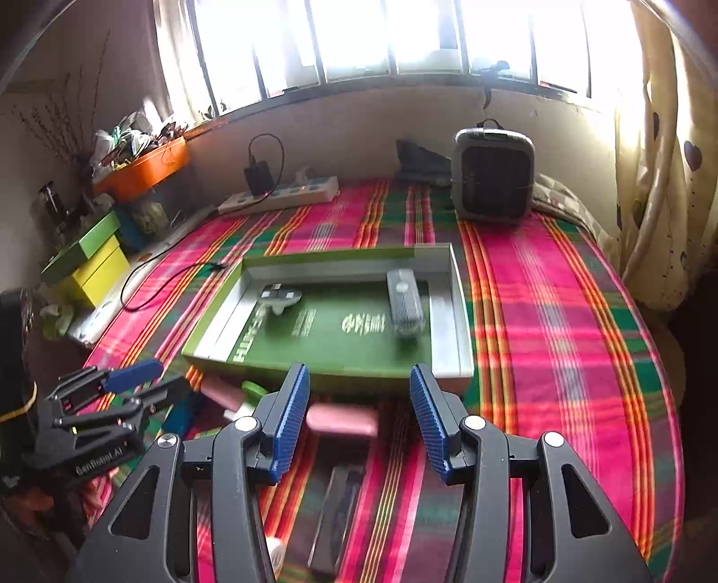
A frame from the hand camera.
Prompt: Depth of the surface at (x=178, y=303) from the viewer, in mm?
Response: 331 millimetres.

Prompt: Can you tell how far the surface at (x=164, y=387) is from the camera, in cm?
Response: I'd estimate 14.5 centimetres.

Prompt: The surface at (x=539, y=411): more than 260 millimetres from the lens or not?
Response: nope

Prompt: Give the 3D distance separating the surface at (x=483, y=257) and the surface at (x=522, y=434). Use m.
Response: 0.208 metres

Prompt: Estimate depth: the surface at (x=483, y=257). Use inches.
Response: The camera is 11.7 inches from the surface at (x=483, y=257).

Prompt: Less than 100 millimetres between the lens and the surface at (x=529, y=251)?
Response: nope

